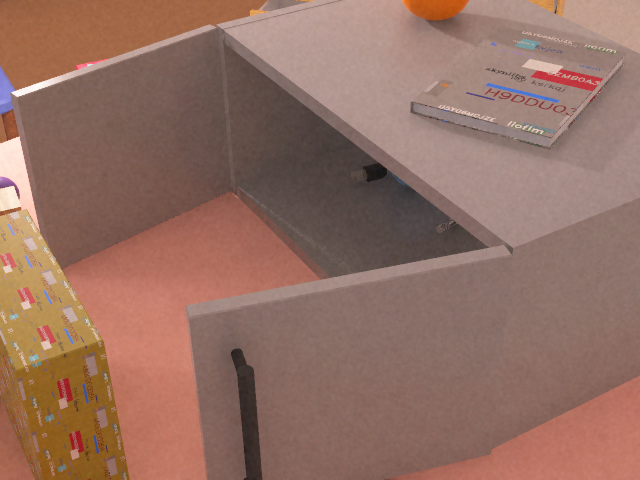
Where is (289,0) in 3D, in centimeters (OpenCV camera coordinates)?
(-8.2, -64.7, 271.5)

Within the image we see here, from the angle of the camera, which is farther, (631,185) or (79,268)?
(79,268)

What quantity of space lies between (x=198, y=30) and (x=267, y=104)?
12.0cm

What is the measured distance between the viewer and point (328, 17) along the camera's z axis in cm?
104.8

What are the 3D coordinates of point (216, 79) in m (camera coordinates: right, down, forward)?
(-0.109, -0.169, 1.060)

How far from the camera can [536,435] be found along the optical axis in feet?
2.72

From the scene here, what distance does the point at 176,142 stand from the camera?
1.06 metres

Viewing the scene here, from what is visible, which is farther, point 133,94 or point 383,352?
point 133,94

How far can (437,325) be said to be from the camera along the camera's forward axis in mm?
713

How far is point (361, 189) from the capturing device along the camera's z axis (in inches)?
44.09

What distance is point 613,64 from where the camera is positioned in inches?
36.04

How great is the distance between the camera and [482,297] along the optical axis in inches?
27.95

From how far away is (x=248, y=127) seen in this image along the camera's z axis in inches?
43.51

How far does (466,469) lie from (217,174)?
0.47m

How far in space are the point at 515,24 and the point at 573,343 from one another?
0.37 metres

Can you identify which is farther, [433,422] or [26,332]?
[433,422]

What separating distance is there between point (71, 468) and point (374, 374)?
0.759 ft

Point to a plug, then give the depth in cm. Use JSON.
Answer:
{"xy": [370, 173], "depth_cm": 112.6}
